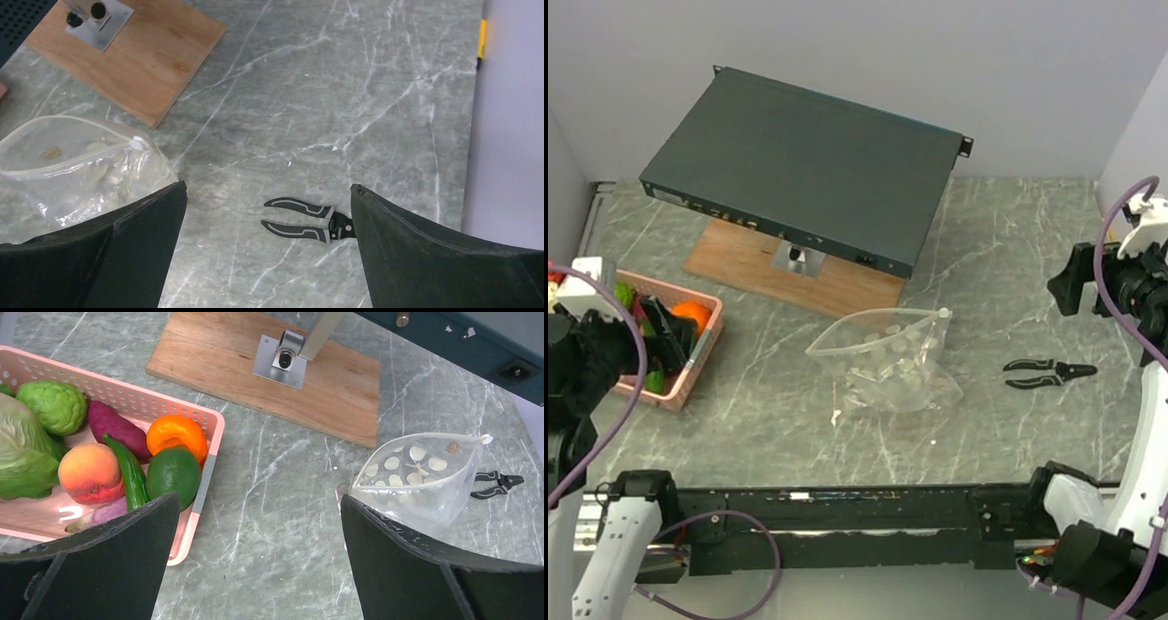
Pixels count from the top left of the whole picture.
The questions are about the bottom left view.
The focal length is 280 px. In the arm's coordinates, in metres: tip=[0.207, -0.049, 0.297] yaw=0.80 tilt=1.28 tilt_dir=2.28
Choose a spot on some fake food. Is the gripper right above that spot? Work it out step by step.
Fake food: at (90, 472)
Spot straight below the gripper: (210, 548)
Error right in the image ≈ -0.153 m
Error up in the image ≈ 0.072 m
Image right, in the arm's axes = (cos(yaw), sin(yaw)) = (cos(0.80), sin(0.80)) = (0.697, 0.717)
Image up, in the arm's axes = (-sin(yaw), cos(yaw)) = (-0.717, 0.697)
Move = error right × image right + error up × image up = -0.153 × (0.697, 0.717) + 0.072 × (-0.717, 0.697) = (-0.158, -0.060) m
Target = tip + move = (0.207, -0.049) + (-0.158, -0.060) = (0.049, -0.109) m
Length of the move = √((-0.158)² + (-0.060)²) = 0.169 m
Lined up (within 0.02 m)? 0.169 ≥ 0.02, so no
